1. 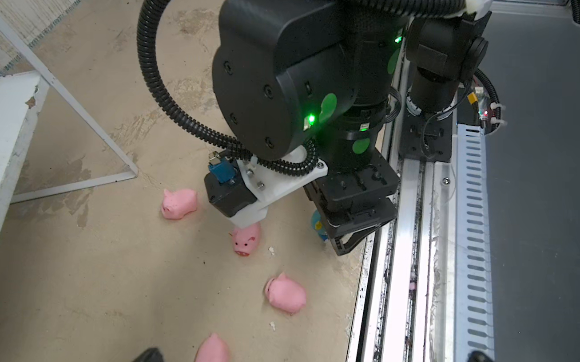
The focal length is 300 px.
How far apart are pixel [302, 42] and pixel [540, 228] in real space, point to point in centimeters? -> It's about 37.3 centimetres.
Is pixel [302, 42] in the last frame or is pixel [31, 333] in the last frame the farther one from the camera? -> That's pixel [31, 333] in the last frame.
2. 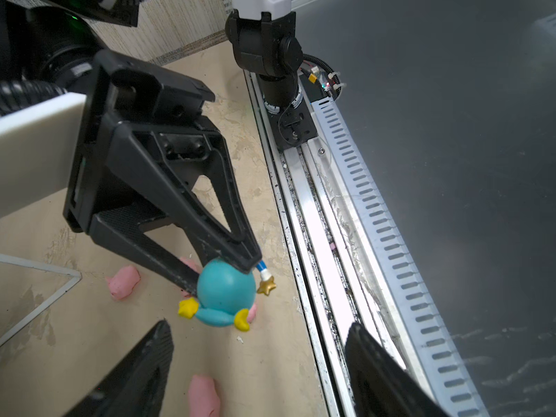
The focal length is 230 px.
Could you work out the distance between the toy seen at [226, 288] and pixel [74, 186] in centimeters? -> Estimated: 10.1 centimetres.
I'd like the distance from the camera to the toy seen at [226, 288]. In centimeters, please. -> Roughly 10.4 centimetres from the viewpoint.
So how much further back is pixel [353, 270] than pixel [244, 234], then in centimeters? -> 18.2 centimetres more distance.
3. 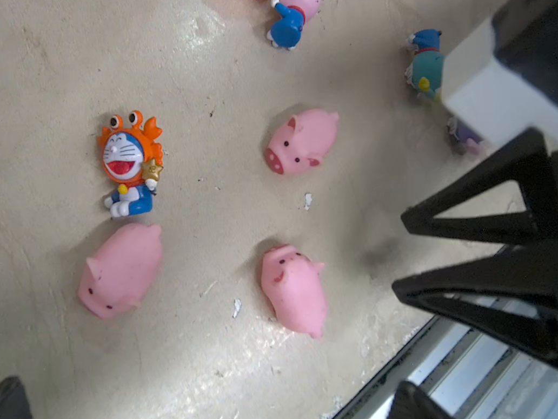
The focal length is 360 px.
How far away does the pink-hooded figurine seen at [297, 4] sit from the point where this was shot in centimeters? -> Somewhere near 24.1 centimetres.
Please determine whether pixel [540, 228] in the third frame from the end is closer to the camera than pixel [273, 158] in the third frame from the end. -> No
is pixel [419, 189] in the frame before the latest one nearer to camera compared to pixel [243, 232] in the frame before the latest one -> No
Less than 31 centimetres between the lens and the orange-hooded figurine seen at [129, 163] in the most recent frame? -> Yes
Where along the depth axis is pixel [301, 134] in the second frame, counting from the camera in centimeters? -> That's 38.4 centimetres.
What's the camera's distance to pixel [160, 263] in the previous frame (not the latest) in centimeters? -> About 11.9 centimetres.
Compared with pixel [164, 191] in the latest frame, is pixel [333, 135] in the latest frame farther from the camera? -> Yes
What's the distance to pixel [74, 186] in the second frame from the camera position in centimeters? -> I'd say 12.1 centimetres.
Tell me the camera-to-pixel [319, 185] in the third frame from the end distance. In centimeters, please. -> Pixel [319, 185] in the third frame from the end sits about 23.8 centimetres away.
